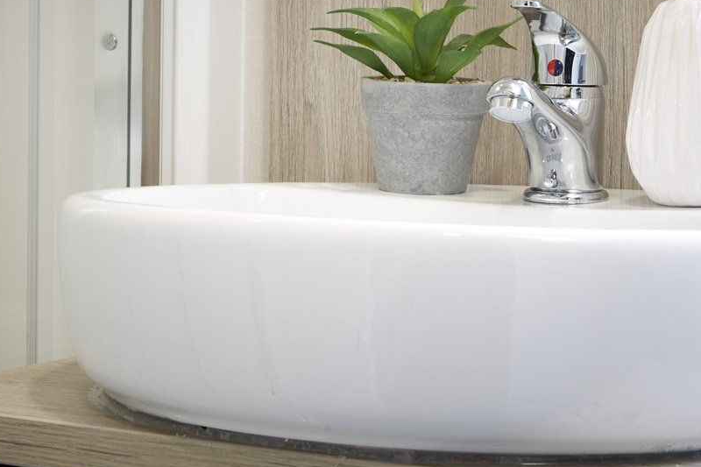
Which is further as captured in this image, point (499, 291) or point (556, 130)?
point (556, 130)

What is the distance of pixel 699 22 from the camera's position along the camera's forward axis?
0.89 meters

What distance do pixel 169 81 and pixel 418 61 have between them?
10.2 inches

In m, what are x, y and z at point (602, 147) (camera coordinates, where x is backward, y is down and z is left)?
(-1.00, -0.07, -0.19)

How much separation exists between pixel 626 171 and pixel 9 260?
0.51m

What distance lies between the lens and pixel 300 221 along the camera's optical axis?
25.0 inches

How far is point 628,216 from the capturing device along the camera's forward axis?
0.90 m

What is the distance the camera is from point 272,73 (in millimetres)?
1164

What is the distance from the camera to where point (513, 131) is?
1080 mm

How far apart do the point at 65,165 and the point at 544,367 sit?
24.5 inches

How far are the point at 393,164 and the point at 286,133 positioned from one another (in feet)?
0.57

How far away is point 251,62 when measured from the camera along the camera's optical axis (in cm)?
116

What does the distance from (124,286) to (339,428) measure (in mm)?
138

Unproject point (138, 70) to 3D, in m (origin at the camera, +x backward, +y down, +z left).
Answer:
(-1.18, -0.15, 0.19)

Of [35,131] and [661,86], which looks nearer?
[661,86]

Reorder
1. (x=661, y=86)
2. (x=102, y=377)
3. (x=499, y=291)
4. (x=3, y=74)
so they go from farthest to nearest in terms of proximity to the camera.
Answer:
(x=3, y=74), (x=661, y=86), (x=102, y=377), (x=499, y=291)

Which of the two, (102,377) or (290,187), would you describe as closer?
(102,377)

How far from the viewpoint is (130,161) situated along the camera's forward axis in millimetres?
1182

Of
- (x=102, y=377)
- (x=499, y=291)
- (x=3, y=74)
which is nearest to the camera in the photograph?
(x=499, y=291)

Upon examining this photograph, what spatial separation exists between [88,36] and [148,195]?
26 centimetres

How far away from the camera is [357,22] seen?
113 cm

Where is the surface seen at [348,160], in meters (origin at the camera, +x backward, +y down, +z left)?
(-1.14, -0.06, 0.00)

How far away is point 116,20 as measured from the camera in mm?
1164
